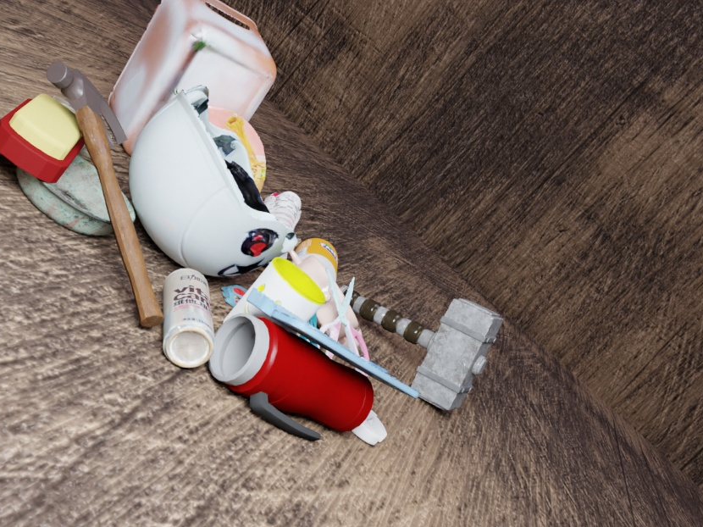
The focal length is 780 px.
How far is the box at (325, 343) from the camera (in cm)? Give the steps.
Opposite edges: (248, 294), (413, 397)
True size across the view ≈ 22.1 cm
Apparent size = sqrt((413 - 248)^2 + (397 - 294)^2) = 195 px
Depth = focal length * true size / apparent size = 780 * 22.1 / 195 = 88.4 cm
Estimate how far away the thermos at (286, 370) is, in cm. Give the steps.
Opposite edges: (215, 335), (384, 437)
True size across the view ≈ 22.0 cm
Apparent size = sqrt((384 - 215)^2 + (437 - 335)^2) = 197 px
Depth = focal length * true size / apparent size = 780 * 22.0 / 197 = 87.1 cm
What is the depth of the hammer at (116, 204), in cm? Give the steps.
Opposite edges: (62, 62), (161, 323)
True size across the view ≈ 30.6 cm
Apparent size = sqrt((161 - 62)^2 + (323 - 62)^2) = 279 px
Depth = focal length * true size / apparent size = 780 * 30.6 / 279 = 85.5 cm
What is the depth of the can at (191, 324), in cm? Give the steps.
Opposite edges: (187, 268), (186, 368)
True size across the view ≈ 10.8 cm
Apparent size = sqrt((187 - 186)^2 + (368 - 268)^2) = 100 px
Depth = focal length * true size / apparent size = 780 * 10.8 / 100 = 84.2 cm
